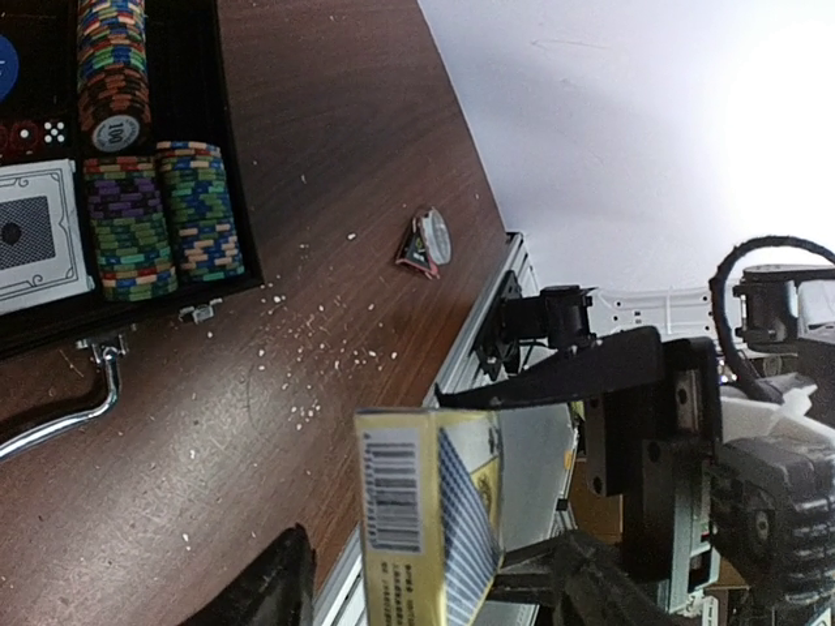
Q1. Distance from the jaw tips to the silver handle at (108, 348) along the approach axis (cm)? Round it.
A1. Approximately 8 cm.

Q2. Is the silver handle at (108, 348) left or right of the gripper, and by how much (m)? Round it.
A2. Should be 0.15 m left.

